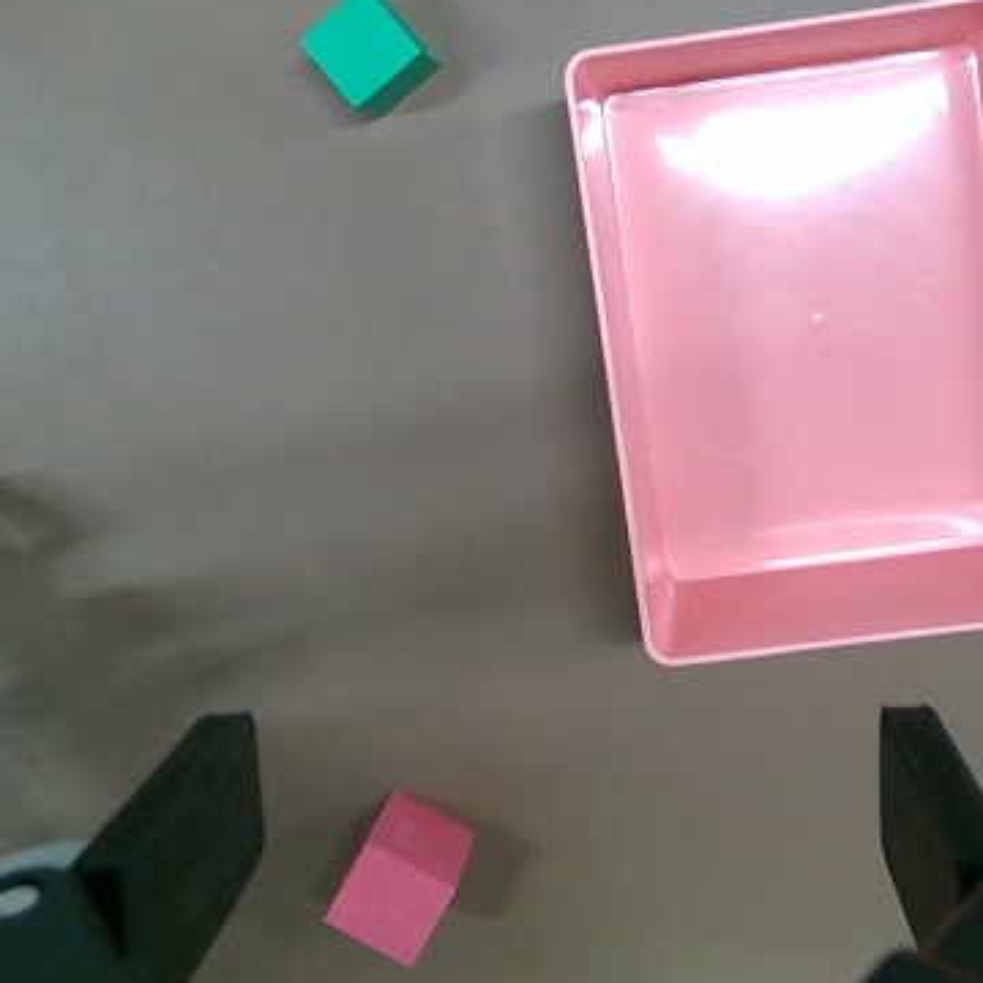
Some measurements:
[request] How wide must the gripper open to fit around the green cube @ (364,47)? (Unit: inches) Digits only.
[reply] 2.4
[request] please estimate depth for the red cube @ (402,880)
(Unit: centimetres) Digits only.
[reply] 62.8
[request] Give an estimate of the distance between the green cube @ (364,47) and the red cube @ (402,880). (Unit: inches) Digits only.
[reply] 19.2
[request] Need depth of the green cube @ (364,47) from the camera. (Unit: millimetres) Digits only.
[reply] 577
